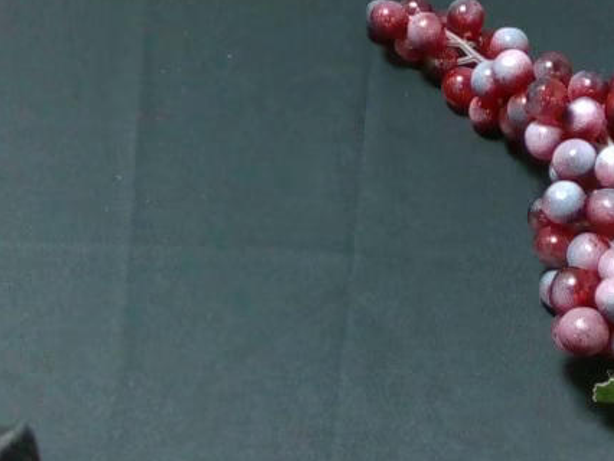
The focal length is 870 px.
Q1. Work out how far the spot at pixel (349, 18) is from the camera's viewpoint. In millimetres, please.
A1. 484 millimetres

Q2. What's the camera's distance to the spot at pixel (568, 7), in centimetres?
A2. 48.3 centimetres

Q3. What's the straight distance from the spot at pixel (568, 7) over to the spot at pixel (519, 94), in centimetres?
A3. 11.1 centimetres

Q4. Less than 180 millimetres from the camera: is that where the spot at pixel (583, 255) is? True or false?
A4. false

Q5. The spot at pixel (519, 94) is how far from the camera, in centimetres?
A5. 40.2 centimetres

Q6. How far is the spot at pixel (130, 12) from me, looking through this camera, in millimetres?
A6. 490 millimetres

